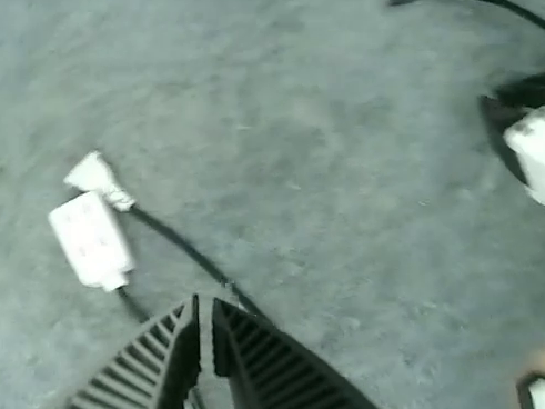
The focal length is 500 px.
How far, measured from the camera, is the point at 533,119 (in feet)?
0.737

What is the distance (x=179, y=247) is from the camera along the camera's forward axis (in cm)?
29.8

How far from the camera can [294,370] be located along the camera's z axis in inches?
3.88

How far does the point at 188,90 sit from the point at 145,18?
0.191 ft

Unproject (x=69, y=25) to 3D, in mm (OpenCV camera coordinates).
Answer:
(-133, -117, 330)

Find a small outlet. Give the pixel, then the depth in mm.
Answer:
(92,241), 277 mm

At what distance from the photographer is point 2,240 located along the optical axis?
29.6 cm

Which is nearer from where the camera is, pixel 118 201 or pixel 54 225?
pixel 54 225

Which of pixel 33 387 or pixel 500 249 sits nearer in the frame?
pixel 33 387

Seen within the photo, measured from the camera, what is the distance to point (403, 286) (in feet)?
0.970

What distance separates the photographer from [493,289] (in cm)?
29.7

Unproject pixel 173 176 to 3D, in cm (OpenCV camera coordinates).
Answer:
(-6.1, -1.7, 30.8)

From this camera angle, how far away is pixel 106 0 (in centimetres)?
33.5

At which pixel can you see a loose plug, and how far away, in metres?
(97, 173), 0.306 metres

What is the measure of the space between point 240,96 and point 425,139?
0.119 metres

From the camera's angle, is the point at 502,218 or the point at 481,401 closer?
the point at 481,401

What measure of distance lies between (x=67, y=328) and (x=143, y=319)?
4.5 centimetres

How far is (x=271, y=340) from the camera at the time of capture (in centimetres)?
10.9

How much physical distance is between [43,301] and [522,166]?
10.33 inches
